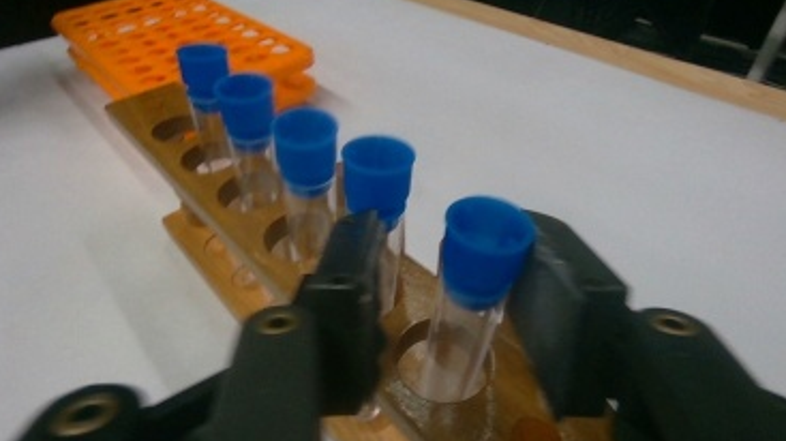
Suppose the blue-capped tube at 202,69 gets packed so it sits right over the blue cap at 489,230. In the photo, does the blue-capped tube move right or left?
right
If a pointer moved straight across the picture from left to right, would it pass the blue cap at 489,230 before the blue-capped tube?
no
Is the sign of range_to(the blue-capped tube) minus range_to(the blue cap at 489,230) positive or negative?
positive
